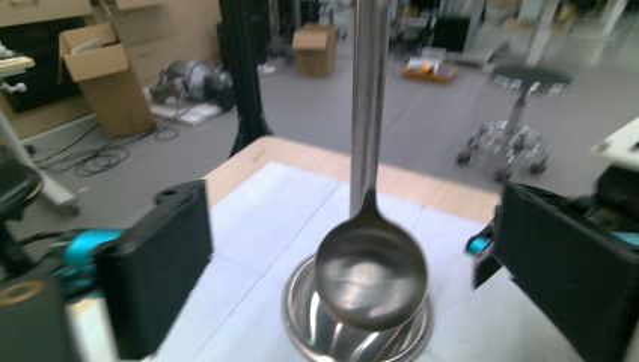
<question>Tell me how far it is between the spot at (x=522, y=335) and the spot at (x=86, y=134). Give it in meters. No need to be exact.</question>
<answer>2.42 meters</answer>
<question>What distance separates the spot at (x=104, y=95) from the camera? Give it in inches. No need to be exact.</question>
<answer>71 inches</answer>
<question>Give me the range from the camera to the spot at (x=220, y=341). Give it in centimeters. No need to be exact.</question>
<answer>29 centimeters</answer>
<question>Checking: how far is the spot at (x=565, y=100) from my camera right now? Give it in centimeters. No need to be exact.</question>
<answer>236 centimeters</answer>
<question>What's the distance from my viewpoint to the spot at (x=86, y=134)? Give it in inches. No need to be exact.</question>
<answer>80 inches</answer>
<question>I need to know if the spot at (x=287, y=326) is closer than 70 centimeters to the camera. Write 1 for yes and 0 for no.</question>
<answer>1</answer>
